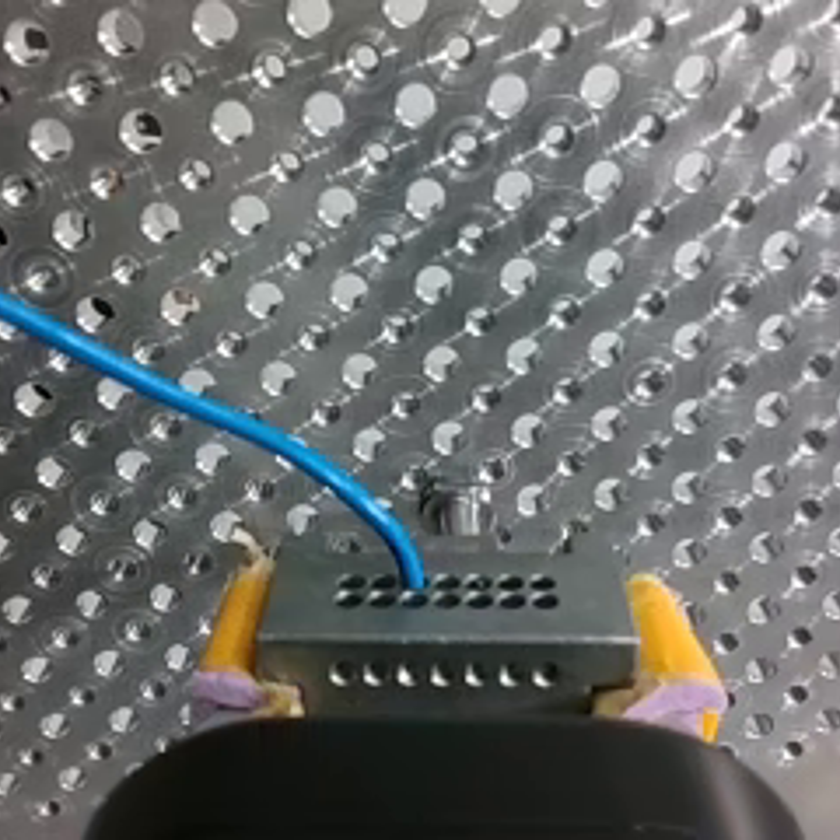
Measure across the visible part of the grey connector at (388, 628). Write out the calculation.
Physical span ≈ 5.2 cm
Opposite edges: (246, 624), (638, 637)
Span in the image = √((638 - 246)² + (637 - 624)²) = 392 px
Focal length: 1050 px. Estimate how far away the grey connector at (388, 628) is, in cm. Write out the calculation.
Depth = focal length · physical span / span in the image = 1050 · 5.2 / 392 = 13.9 cm
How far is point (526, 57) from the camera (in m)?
0.224
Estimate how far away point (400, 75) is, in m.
0.225
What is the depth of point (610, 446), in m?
0.264
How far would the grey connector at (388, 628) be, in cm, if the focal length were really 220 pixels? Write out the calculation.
Depth = focal length · physical span / span in the image = 220 · 5.2 / 392 = 2.9 cm
